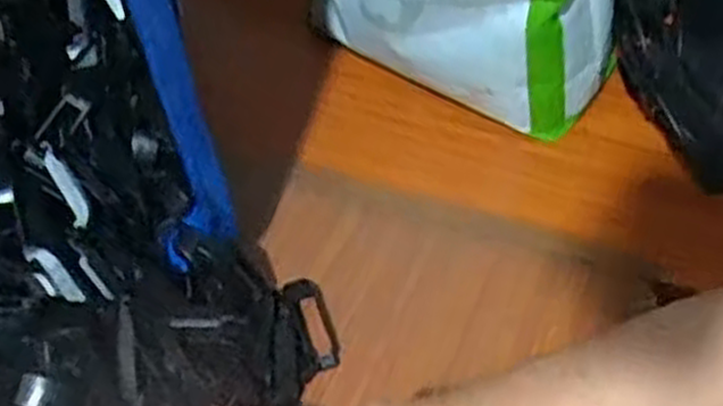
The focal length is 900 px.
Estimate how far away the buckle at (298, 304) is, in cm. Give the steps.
Edges: (296, 279), (330, 371)
Physical size ≈ 5.1 cm
Size in pixels = √((330 − 296)² + (371 − 279)²) = 98 px
Distance from the camera = focal length × physical size / size in pixels = 900 × 5.1 / 98 = 46.8 cm
